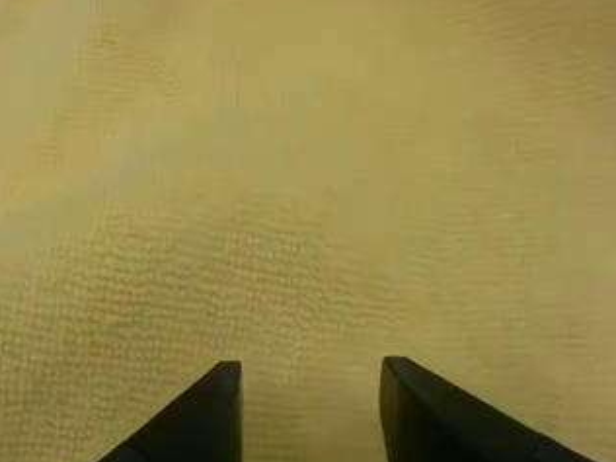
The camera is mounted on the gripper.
| pixel (252, 314) z-depth | 0.122 meters. |
| pixel (579, 147) z-depth | 0.145 meters. |
| pixel (474, 455) z-depth | 0.071 meters. |
